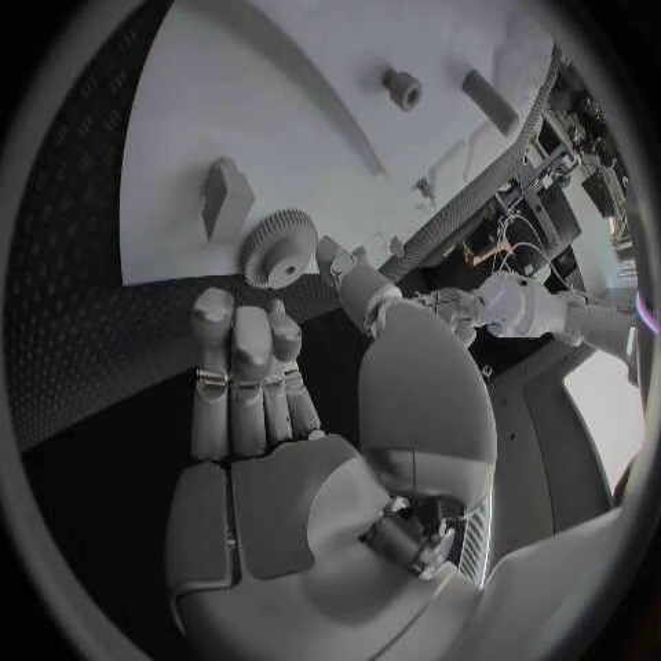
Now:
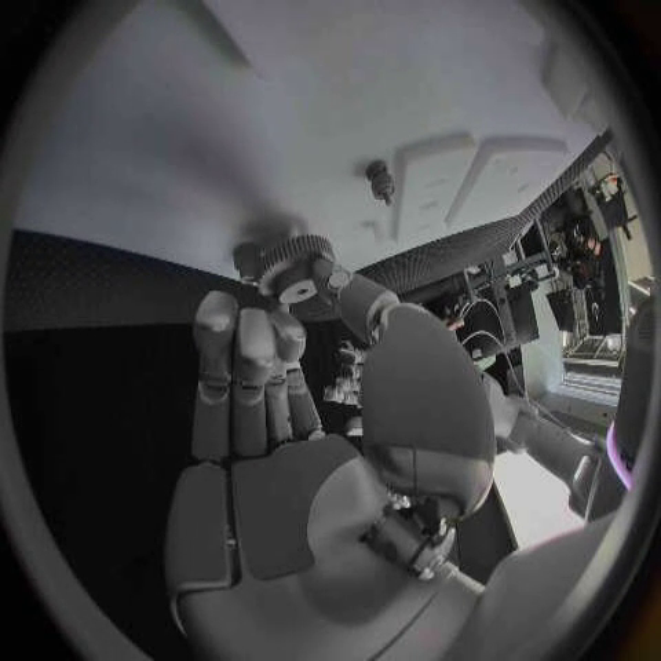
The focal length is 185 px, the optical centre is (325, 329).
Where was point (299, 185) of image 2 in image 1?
[388, 206]
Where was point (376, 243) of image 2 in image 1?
[423, 214]
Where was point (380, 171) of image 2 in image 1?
[424, 183]
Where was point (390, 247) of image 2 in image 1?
[432, 211]
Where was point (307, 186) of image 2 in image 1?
[391, 205]
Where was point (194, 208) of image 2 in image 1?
[342, 235]
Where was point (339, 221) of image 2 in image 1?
[404, 213]
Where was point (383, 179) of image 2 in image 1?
[427, 187]
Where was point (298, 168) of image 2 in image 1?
[389, 199]
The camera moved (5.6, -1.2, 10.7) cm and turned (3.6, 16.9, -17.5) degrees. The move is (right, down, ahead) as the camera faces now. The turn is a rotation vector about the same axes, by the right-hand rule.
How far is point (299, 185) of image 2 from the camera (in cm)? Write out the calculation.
Same point in image 1: (388, 206)
Lens distortion: too large to triangulate
Depth by eye ≈ 9.3 cm
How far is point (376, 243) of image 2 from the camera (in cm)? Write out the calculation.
Same point in image 1: (423, 214)
Lens distortion: too large to triangulate
Depth by eye ≈ 19.1 cm
